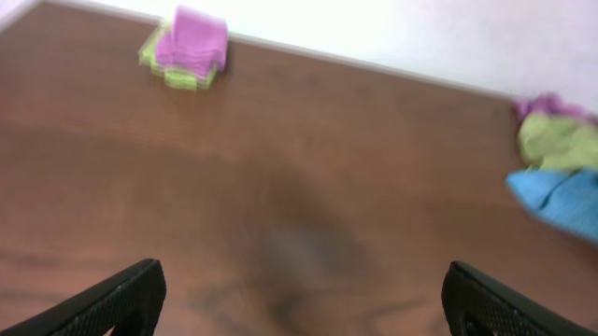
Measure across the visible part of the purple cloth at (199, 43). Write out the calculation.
Actual size ~ 11.2 cm
Edge pixels: (164, 34), (225, 51)
Size in pixels = sqrt((225 - 164)**2 + (51 - 34)**2) = 63 px
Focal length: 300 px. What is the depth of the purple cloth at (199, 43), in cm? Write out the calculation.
Depth = focal length * actual size / size in pixels = 300 * 11.2 / 63 = 53.3 cm
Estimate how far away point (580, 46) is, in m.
0.677
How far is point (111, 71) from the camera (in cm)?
55.6
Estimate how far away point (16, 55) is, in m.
0.536
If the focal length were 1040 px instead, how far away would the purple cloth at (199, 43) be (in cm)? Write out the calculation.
Depth = focal length * actual size / size in pixels = 1040 * 11.2 / 63 = 184.9 cm
